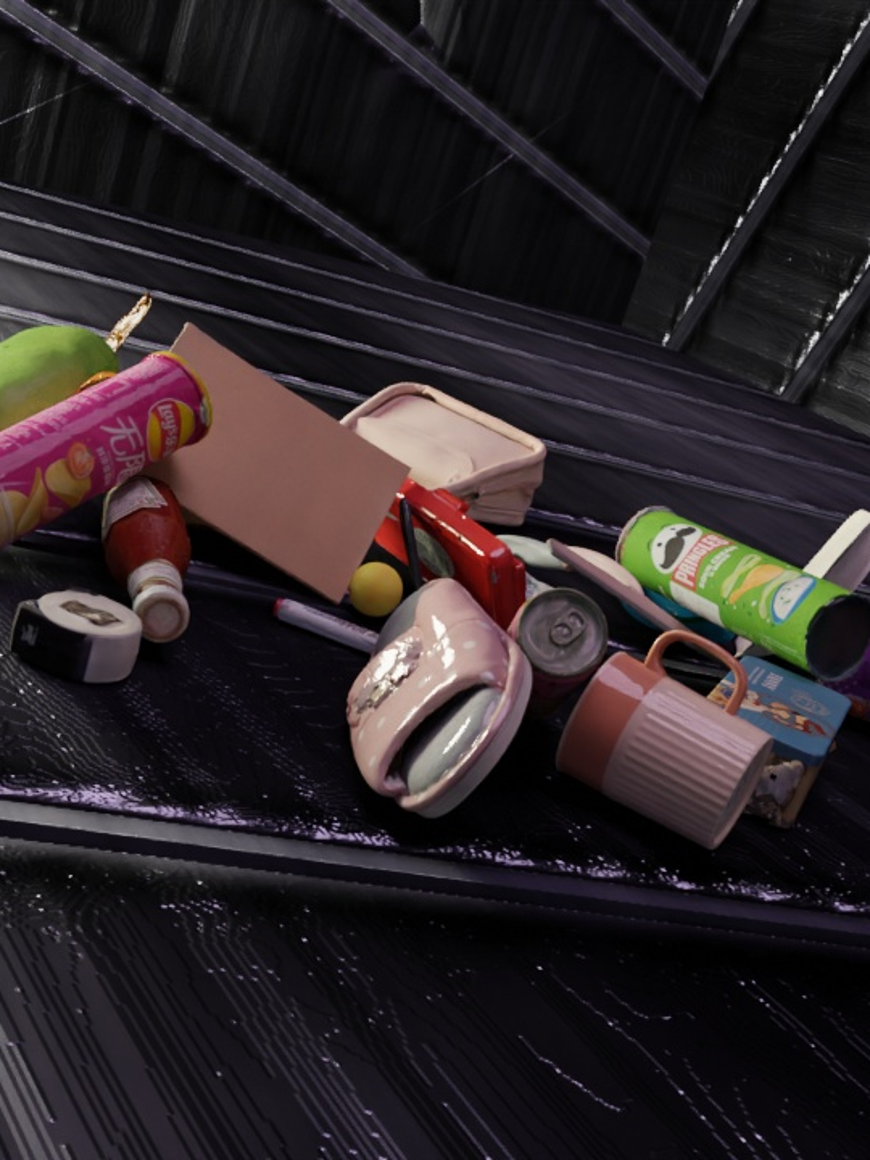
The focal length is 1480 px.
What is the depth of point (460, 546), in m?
1.144
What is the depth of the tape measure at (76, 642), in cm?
86.6
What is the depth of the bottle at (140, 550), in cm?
98.4
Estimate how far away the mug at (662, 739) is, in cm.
90.0
